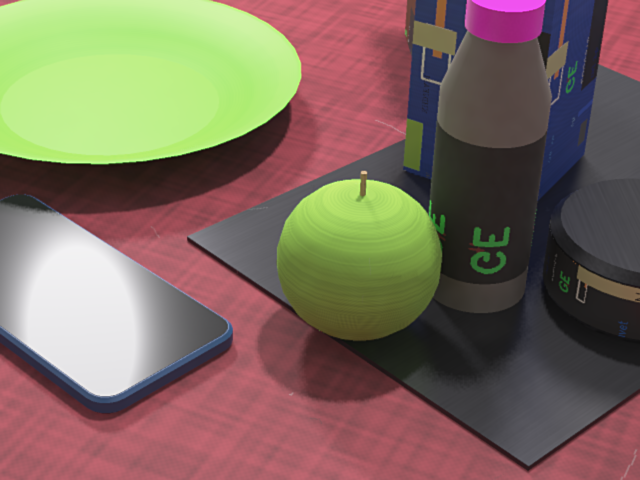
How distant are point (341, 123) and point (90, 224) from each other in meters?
0.16

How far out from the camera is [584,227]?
581mm

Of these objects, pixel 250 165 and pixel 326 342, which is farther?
pixel 250 165

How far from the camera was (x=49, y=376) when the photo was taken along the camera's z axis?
0.54 metres

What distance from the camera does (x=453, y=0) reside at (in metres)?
0.62

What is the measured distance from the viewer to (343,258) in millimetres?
530

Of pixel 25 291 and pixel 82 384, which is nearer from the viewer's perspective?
pixel 82 384

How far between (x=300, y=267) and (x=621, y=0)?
0.43 meters

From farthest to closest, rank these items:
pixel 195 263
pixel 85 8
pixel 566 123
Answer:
1. pixel 85 8
2. pixel 566 123
3. pixel 195 263

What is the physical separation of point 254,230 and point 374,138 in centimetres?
11.2

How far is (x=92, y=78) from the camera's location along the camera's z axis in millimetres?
756

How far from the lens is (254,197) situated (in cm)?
66.5

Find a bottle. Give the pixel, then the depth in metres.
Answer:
(490, 156), 0.545 metres

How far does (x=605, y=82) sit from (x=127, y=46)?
0.894 ft

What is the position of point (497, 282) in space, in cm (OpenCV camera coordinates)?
(7.5, 1.8, 57.9)

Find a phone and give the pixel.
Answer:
(94,311)

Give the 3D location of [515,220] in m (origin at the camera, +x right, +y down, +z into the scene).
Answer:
(0.080, -0.008, 0.565)

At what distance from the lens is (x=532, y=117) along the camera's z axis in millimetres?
540

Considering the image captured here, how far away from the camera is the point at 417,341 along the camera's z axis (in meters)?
0.57
